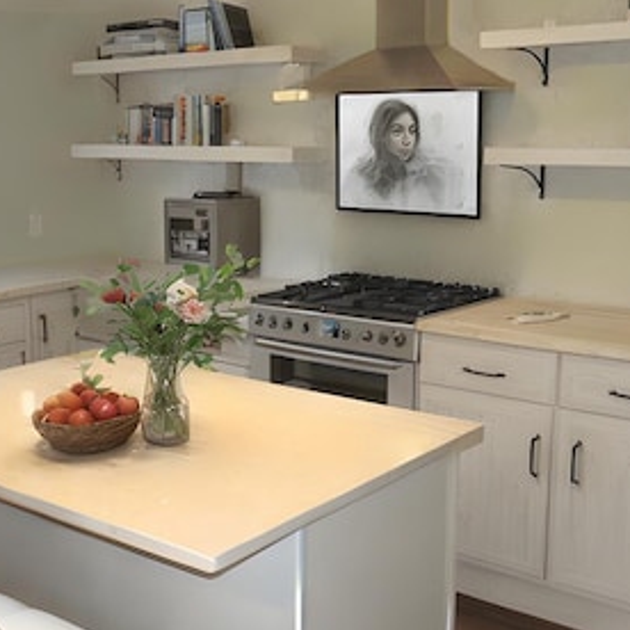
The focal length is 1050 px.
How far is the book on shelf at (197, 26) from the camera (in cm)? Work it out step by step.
Endpoints: (198, 6), (198, 52)
Actual span ~ 20.2 cm
Span in the image = 52 - 6 = 46 px
Depth = focal length * actual span / span in the image = 1050 * 20.2 / 46 = 461.1 cm
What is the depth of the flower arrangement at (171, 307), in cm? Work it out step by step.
Endpoints: (86, 287), (257, 262)
Actual span ~ 37.0 cm
Span in the image = sqrt((257 - 86)**2 + (287 - 262)**2) = 173 px
Depth = focal length * actual span / span in the image = 1050 * 37.0 / 173 = 224.6 cm
